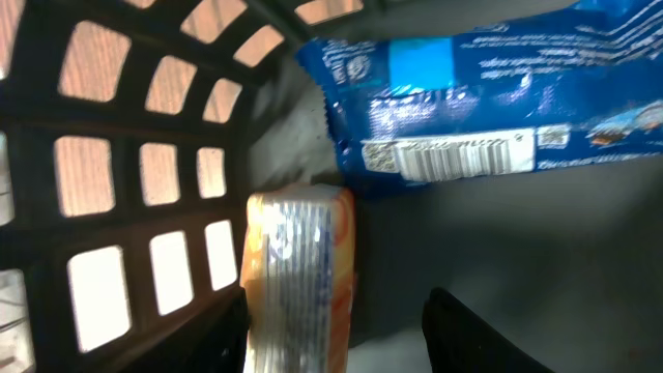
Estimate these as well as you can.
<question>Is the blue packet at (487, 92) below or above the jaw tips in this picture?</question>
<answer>above</answer>
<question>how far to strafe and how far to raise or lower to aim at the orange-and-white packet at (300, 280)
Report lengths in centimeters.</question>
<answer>left: 0.8 centimeters, up: 0.8 centimeters</answer>
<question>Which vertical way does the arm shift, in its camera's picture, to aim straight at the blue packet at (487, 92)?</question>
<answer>up</answer>
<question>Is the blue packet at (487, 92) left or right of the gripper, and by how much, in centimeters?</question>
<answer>right: 4.0 centimeters</answer>
